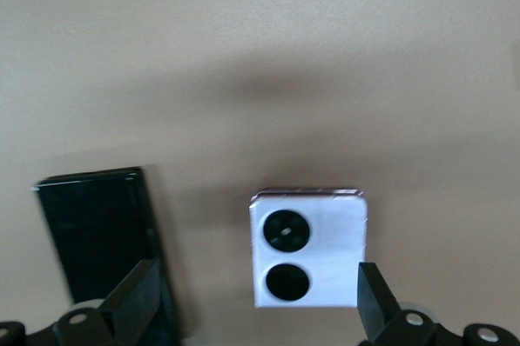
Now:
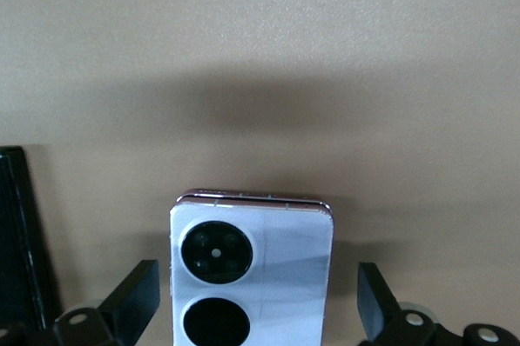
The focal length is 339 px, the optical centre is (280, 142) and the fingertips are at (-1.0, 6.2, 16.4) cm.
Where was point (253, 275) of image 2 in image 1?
[311, 245]
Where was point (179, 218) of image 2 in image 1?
[259, 209]
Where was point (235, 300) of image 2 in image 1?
[300, 263]
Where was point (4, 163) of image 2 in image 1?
[132, 184]
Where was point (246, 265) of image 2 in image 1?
[306, 238]
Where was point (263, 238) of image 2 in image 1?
[318, 219]
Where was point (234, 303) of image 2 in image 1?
[299, 266]
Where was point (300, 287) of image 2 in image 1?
[345, 252]
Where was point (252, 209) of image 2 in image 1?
[308, 199]
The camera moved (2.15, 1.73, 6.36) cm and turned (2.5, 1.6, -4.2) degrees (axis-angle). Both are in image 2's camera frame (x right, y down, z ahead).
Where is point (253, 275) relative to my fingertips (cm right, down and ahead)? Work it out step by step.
Match in image 1: (311, 245)
Lens distortion: small
With the camera's turn undone = (311, 245) rotated by (-2.5, -1.6, 4.2) degrees = (294, 263)
Shift in x = 294 - 253 = 41 px
Pixels from centre = 294 - 280 = 14 px
Depth = (focal length * move right - pixels from centre * move ahead) / shift = (339 * 2.15 - 14 * 6.36) / 41 = (728.85 - 89.04) / 41 = 639.81 / 41 = 15.6 cm
Right of the camera = (x - centre x) * depth / focal length = (253 - 280) * 15.6 / 339 = -1.2 cm
Down from the camera = (y - centre y) * depth / focal length = (275 - 142) * 15.6 / 339 = 6.1 cm
From the fingertips = (right, down, depth) - fingertips = (-1.2, 6.1, 15.6) - (-1.0, 6.2, 16.4) = (-0.2, -0.1, -0.8) cm
Between the fingers? yes
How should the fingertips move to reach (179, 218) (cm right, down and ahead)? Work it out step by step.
Match in image 1: (259, 209)
Lens distortion: small
With the camera's turn undone = (259, 209) rotated by (-2.5, -1.6, 4.2) degrees = (244, 223)
Shift in x = 244 - 179 = 65 px
Pixels from centre = 244 - 280 = -36 px
Depth = (focal length * move right - pixels from centre * move ahead) / shift = (339 * 2.15 - (-36) * 6.36) / 65 = (728.85 - (-228.96)) / 65 = 957.81 / 65 = 14.7 cm
Right of the camera = (x - centre x) * depth / focal length = (179 - 280) * 14.7 / 339 = -4.4 cm
Down from the camera = (y - centre y) * depth / focal length = (218 - 142) * 14.7 / 339 = 3.3 cm
From the fingertips = (right, down, depth) - fingertips = (-4.4, 3.3, 14.7) - (-1.0, 6.2, 16.4) = (-3.4, -2.9, -1.7) cm
Between the fingers? no
